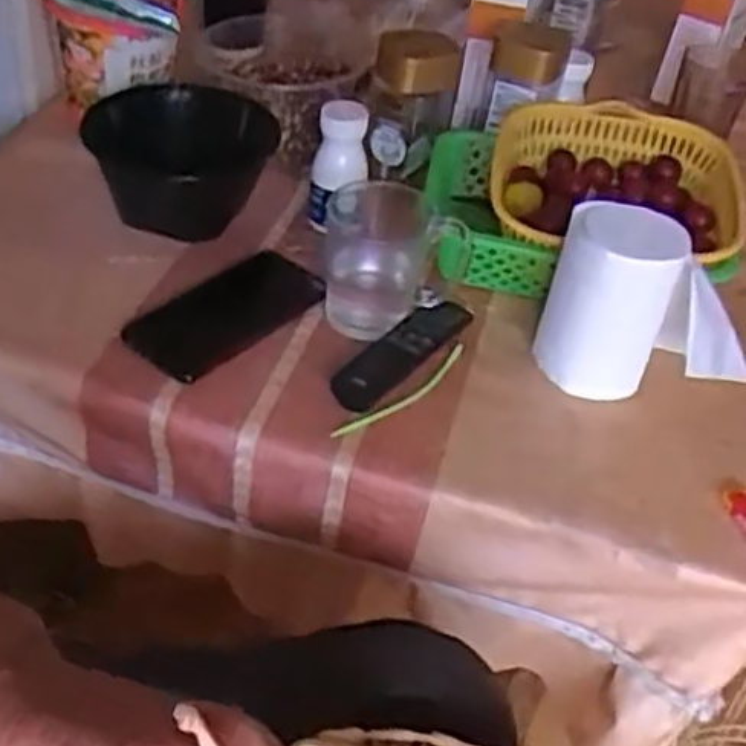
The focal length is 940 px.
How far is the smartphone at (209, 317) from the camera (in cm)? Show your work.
Opposite edges: (146, 360), (307, 269)
Real span parallel to the image plane ≈ 14.5 cm
Span in pixels = √((307 - 146)² + (360 - 269)²) = 185 px
Depth = focal length · real span / span in pixels = 940 · 14.5 / 185 = 73.7 cm
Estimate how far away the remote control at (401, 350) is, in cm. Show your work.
Opposite edges: (337, 403), (460, 304)
Real span parallel to the image plane ≈ 11.9 cm
Span in pixels = √((460 - 337)² + (403 - 304)²) = 158 px
Depth = focal length · real span / span in pixels = 940 · 11.9 / 158 = 70.8 cm
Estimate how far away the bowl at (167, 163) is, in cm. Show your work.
Opposite edges: (79, 136), (280, 136)
Real span parallel to the image plane ≈ 18.1 cm
Span in pixels = 280 - 79 = 201 px
Depth = focal length · real span / span in pixels = 940 · 18.1 / 201 = 84.6 cm
